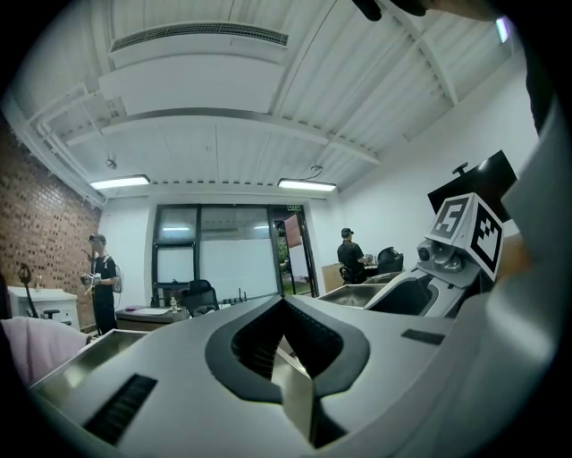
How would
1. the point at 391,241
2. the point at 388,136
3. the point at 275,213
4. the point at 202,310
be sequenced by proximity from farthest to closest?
the point at 275,213, the point at 391,241, the point at 388,136, the point at 202,310

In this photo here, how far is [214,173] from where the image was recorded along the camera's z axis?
7.466 ft

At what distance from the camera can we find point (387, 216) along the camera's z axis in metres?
2.370

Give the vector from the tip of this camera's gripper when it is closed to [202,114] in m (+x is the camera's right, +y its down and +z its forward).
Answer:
(-0.898, -1.268, 0.938)

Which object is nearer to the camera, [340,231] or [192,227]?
[192,227]

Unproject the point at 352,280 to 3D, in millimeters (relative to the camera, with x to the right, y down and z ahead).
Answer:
(1186, 926, 2166)

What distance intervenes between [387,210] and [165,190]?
4.458 metres

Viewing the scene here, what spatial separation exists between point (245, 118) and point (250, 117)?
7.4 centimetres

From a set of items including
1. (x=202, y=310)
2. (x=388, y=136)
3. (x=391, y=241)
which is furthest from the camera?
(x=391, y=241)

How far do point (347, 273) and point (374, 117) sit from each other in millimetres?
2639

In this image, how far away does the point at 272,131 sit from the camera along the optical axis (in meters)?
1.696

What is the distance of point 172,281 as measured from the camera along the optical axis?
6.766 ft

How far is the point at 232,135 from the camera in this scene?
161.8 centimetres

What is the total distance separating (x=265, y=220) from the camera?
3.228 metres

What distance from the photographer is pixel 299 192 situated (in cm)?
334.9

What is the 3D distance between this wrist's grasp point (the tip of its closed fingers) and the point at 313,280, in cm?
343.2

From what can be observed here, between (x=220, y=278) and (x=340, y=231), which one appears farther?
(x=340, y=231)

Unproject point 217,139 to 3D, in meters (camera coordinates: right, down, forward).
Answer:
(-0.977, -1.284, 1.608)

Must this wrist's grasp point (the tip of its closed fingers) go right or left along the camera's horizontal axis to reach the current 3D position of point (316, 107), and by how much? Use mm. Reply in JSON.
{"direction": "right", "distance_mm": 399}

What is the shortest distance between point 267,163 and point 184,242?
2.269 meters

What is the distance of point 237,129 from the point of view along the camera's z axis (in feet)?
5.050

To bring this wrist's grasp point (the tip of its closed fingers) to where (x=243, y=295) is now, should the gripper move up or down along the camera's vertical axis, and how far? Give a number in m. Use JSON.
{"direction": "down", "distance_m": 1.305}

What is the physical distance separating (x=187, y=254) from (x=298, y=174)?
9.407 ft

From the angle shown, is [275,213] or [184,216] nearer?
[184,216]

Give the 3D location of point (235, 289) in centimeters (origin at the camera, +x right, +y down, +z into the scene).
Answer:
(-102.0, 124.0, 251.0)

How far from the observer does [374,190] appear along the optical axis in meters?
2.568

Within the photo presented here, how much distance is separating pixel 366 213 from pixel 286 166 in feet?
6.759
